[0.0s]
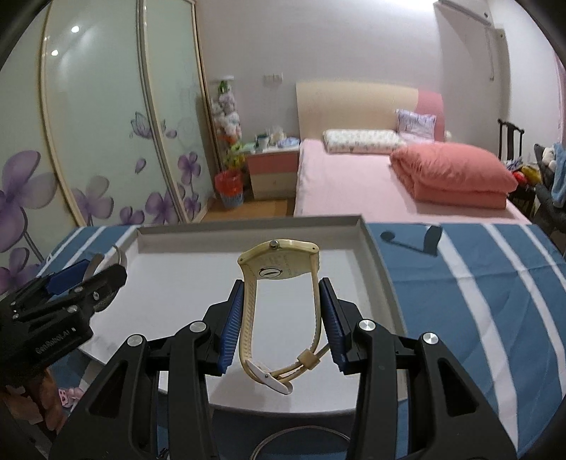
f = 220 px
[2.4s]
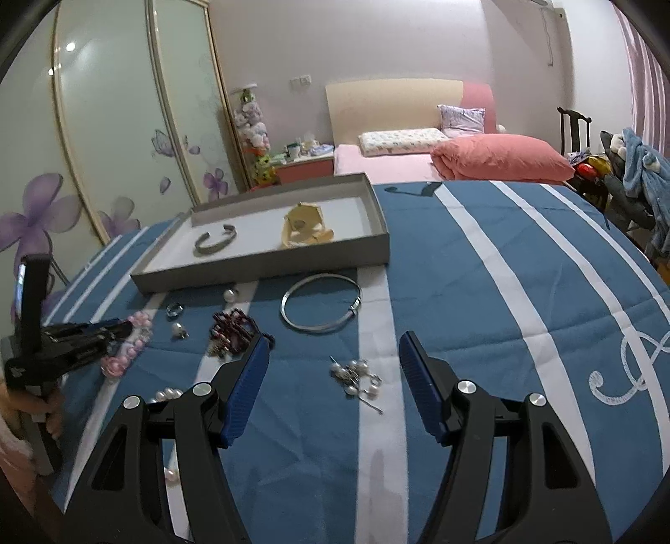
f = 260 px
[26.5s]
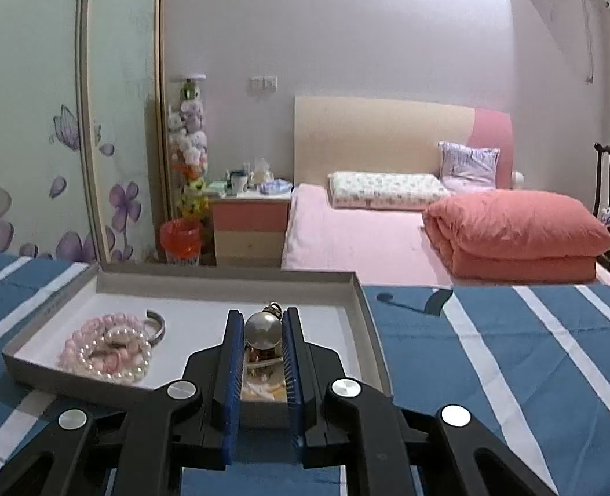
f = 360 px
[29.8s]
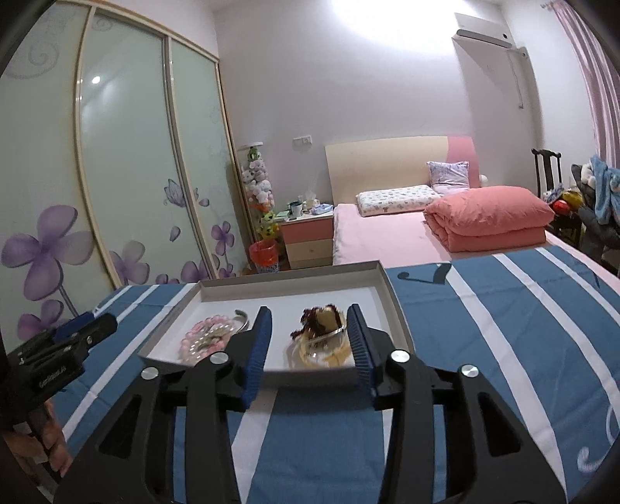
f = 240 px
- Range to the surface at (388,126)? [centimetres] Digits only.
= 188.2
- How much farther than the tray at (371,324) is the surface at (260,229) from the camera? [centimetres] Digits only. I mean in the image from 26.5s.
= 170.9
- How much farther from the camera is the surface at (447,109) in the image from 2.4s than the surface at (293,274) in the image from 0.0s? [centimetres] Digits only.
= 151.8
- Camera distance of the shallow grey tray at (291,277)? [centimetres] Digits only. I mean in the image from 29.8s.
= 39.3
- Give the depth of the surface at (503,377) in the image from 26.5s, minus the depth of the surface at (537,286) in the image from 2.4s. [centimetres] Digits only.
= 9.2
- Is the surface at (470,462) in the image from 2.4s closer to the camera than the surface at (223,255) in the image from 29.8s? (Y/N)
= Y
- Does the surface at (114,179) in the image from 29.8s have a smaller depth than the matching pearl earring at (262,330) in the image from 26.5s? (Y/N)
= N
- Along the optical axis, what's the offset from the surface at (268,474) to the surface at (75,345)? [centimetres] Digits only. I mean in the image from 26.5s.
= 8.2
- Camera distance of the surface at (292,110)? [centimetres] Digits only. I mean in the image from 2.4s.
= 187.6
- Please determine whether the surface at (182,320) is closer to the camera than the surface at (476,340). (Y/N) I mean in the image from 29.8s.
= N
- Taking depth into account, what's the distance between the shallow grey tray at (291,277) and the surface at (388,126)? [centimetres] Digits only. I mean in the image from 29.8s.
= 204.5
